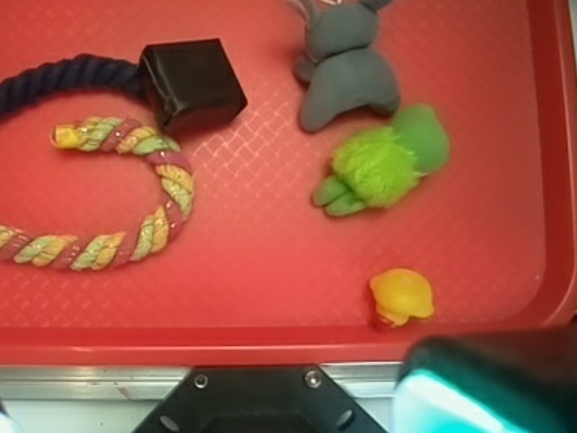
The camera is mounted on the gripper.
Query: Estimate how far from the lens pixel (130, 300) is. No need to be exact.
Result: 0.27 m
Query: Range to the green plush toy seen at (382, 161)? No need to be exact.
Result: 0.28 m
Query: I'd like the distance from the camera to the yellow toy seen at (401, 296). No need to be exact.
Result: 0.28 m
Query: Find the depth of the red tray seen at (209, 313). No need to be exact.
Result: 0.28 m
Query: What's the range from the camera to pixel (359, 99)? No need to be exact.
Result: 0.29 m
Query: What distance is the grey plush rabbit seen at (347, 65) from the camera at? No need to be exact.
Result: 0.28 m
Query: Compute the depth of the small black block seen at (192, 84) in camera coordinates. No need to be exact.
Result: 0.25 m
